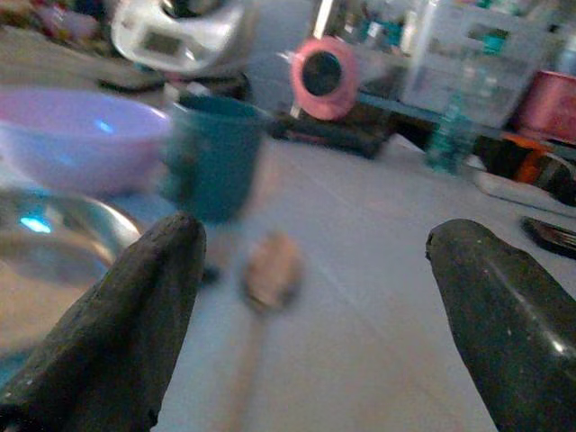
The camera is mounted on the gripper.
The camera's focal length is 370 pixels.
distance from camera to point x=335, y=54? Use a full sentence.
Answer: The distance between the lens and point x=335, y=54 is 62.2 cm.
Which is farther away in this picture, point x=173, y=31 or point x=46, y=253? Use a full sentence.
Answer: When point x=173, y=31 and point x=46, y=253 are compared by camera distance, the farther is point x=173, y=31.
Based on this photo, what's the distance between point x=173, y=31 and point x=442, y=22? Use a full sentence.
Answer: The direct distance between point x=173, y=31 and point x=442, y=22 works out to 53.5 cm.
